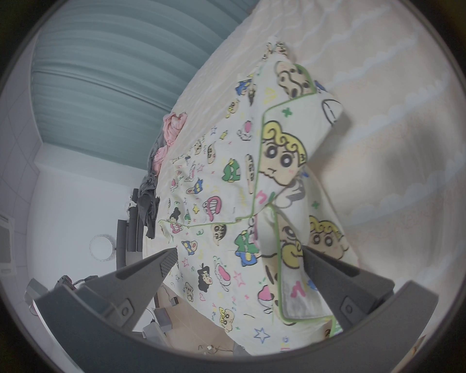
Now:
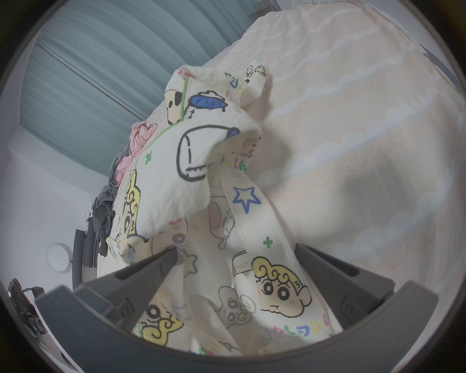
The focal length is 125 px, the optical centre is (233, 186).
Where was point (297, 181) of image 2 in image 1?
[334, 157]
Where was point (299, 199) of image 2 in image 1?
[336, 171]
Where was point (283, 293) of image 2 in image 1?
[328, 241]
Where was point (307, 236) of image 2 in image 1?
[342, 199]
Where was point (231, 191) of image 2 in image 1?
moved
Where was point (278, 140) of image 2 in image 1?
hidden
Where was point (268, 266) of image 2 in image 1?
[316, 222]
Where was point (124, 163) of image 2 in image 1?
[160, 154]
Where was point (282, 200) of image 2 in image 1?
[322, 172]
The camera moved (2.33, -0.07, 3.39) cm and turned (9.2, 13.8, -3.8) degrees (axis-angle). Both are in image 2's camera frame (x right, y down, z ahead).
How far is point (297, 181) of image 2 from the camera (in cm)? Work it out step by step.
In image 1: (334, 157)
Lens distortion: too large to triangulate
Depth by eye ≈ 9.9 cm
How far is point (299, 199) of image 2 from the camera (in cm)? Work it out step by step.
In image 1: (336, 171)
Lens distortion: too large to triangulate
Depth by eye ≈ 9.3 cm
